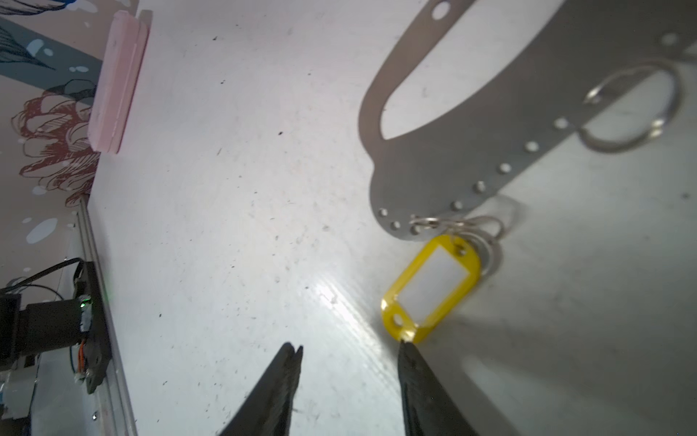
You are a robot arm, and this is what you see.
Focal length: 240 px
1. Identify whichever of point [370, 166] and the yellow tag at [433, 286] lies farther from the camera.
point [370, 166]
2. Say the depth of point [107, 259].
37.7 cm
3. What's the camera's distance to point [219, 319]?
18.7 cm
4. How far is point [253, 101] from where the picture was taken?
19.0 cm
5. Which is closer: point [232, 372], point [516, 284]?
point [516, 284]
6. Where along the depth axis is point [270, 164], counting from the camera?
17.1 cm
